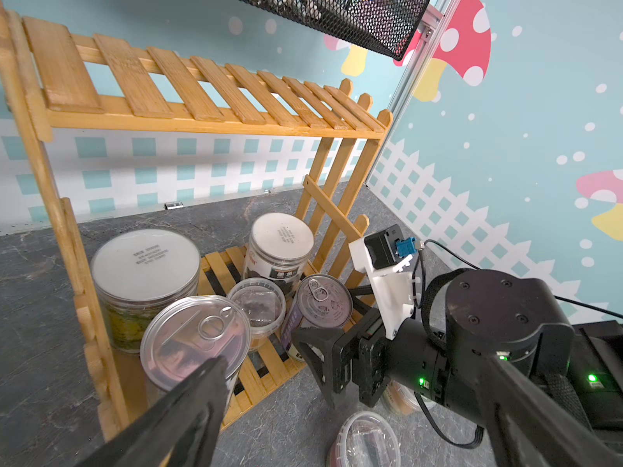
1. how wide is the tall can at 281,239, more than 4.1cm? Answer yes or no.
yes
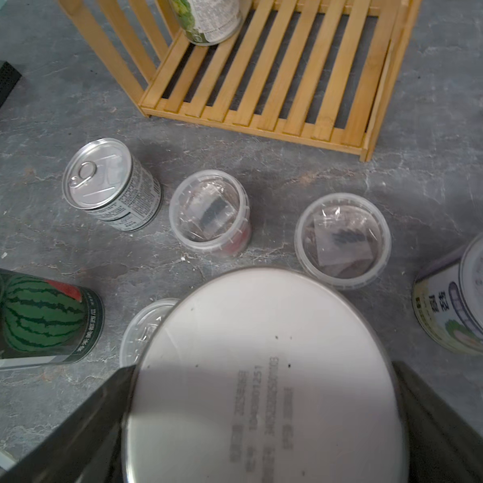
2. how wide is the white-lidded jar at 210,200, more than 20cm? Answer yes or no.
no
